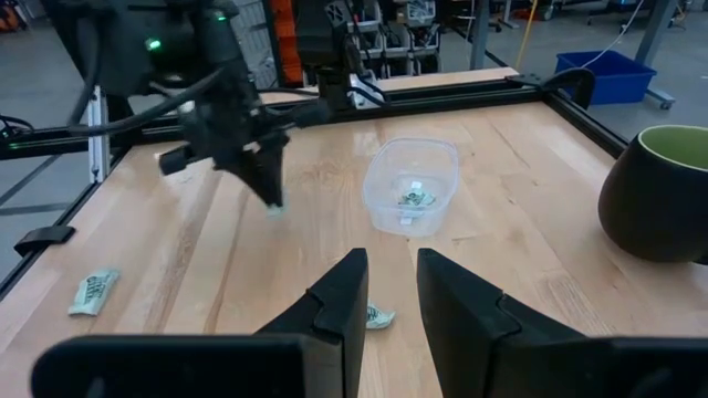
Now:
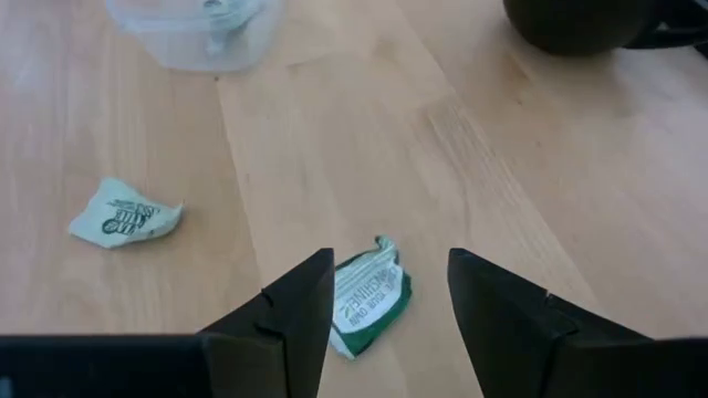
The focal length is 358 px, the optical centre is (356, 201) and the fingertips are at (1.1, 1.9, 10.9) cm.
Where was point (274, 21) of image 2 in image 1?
[444, 212]
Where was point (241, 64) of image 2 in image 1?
[423, 234]
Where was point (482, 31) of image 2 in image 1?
[586, 236]
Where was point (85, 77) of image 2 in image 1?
[331, 226]
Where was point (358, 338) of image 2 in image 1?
out of view
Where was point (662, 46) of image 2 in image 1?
out of view
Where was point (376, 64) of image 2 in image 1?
[511, 246]
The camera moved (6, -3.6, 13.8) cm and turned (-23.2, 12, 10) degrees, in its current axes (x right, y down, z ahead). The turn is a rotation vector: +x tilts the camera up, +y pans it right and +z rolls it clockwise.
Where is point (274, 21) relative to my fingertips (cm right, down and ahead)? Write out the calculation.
In image 1: (444, 212)
Lens distortion: small
Corrected for the turn = (444, 212) rotated by (23.2, -12, -10) degrees = (358, 52)
Shift in x = 358 - 274 = 84 px
Pixels from centre = 358 - 356 = 2 px
Depth = (focal length × move right - pixels from centre × move ahead) / shift = (358 × 6 - 2 × 13.8) / 84 = (2148 - 27.6) / 84 = 2120.4 / 84 = 25.2 cm
Right of the camera = (x - centre x) × depth / focal length = (274 - 356) × 25.2 / 358 = -5.8 cm
Down from the camera = (y - centre y) × depth / focal length = (21 - 201) × 25.2 / 358 = -12.7 cm
From the fingertips = (right, down, depth) - fingertips = (-5.8, -12.7, 25.2) - (1.1, 1.9, 10.9) = (-6.9, -14.6, 14.3) cm
Between the fingers? no
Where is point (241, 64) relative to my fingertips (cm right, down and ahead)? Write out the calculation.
In image 1: (423, 234)
Lens distortion: small
Corrected for the turn = (423, 234) rotated by (23.2, -12, -10) degrees = (340, 80)
Shift in x = 340 - 241 = 99 px
Pixels from centre = 340 - 356 = -16 px
Depth = (focal length × move right - pixels from centre × move ahead) / shift = (358 × 6 - (-16) × 13.8) / 99 = (2148 - (-220.8)) / 99 = 2368.8 / 99 = 23.9 cm
Right of the camera = (x - centre x) × depth / focal length = (241 - 356) × 23.9 / 358 = -7.7 cm
Down from the camera = (y - centre y) × depth / focal length = (64 - 201) × 23.9 / 358 = -9.1 cm
From the fingertips = (right, down, depth) - fingertips = (-7.7, -9.1, 23.9) - (1.1, 1.9, 10.9) = (-8.8, -11.0, 13.0) cm
Between the fingers? no
